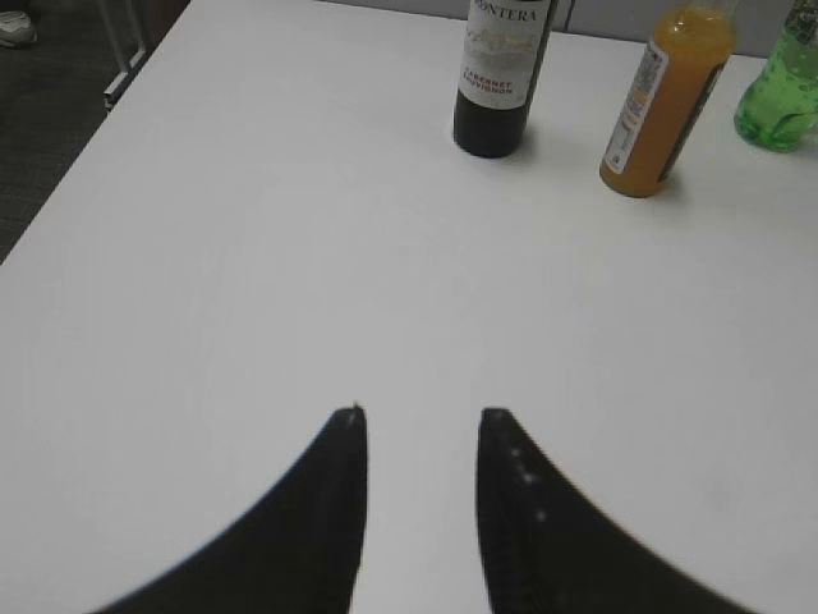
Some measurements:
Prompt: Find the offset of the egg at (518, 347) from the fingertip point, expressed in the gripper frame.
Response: There isn't an egg in this view.

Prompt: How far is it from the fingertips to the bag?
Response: I can't spot any bag.

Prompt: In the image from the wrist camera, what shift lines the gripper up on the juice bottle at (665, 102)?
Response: Correction is 17.6 cm right and 3.9 cm up.

